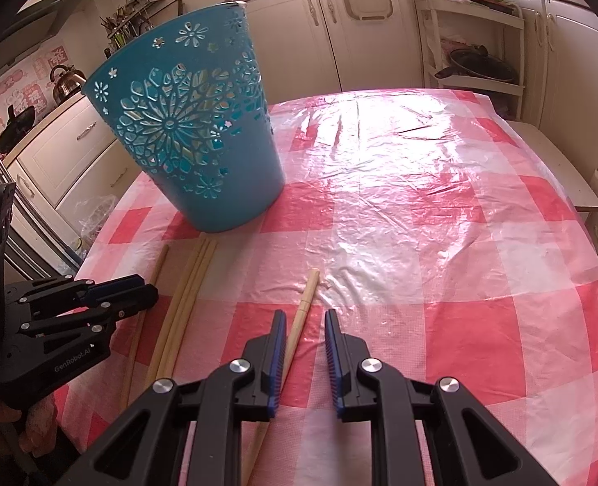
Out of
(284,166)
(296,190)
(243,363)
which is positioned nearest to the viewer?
(243,363)

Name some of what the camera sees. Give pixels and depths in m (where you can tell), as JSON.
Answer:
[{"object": "lone chopstick", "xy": [302, 310], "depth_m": 0.137}, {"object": "table", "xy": [430, 212], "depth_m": 0.156}, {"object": "kettle", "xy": [65, 85]}, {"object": "pan", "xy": [479, 64]}]

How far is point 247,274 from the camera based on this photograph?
165mm

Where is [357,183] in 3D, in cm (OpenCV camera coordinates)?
(4.6, -4.8, 19.4)

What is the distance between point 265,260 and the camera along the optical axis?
0.553 feet

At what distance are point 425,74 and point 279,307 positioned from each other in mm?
1108

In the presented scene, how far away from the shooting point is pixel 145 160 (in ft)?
0.467

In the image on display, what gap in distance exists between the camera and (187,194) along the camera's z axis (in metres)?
0.168

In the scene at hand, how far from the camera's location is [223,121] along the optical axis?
0.138m

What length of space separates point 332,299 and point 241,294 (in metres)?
0.058

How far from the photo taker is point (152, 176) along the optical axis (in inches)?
6.29

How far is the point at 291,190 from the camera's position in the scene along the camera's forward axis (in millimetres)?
209

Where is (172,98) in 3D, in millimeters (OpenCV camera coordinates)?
(-70, -81, 111)

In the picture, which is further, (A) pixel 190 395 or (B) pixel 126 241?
(B) pixel 126 241

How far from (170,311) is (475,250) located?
0.208 meters

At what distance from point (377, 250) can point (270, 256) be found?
0.071 m

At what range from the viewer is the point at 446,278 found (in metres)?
0.123

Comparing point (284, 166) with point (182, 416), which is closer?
point (182, 416)
